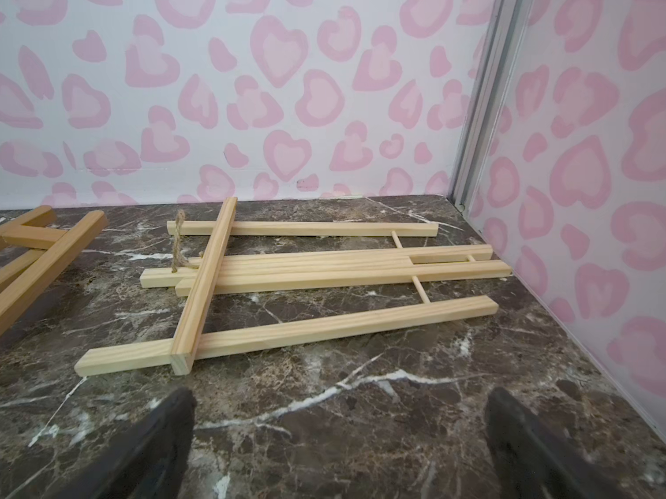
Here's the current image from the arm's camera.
(1) So is the pale wooden board near 103,360 left of the fingers, or right of them?
Solution: Left.
(2) If the end effector travels 2 inches straight along where it's pointed, does it stop short of the pale wooden board near 103,360? (yes/no)
Solution: Yes.
